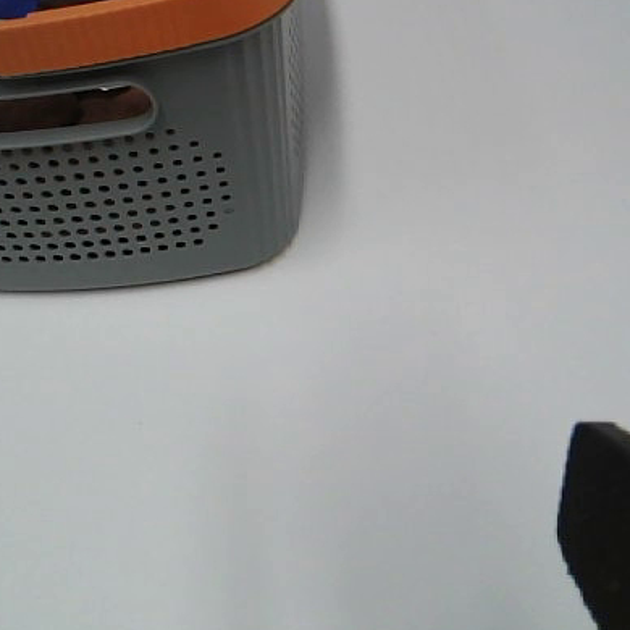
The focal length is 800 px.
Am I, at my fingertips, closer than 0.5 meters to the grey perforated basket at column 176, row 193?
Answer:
Yes
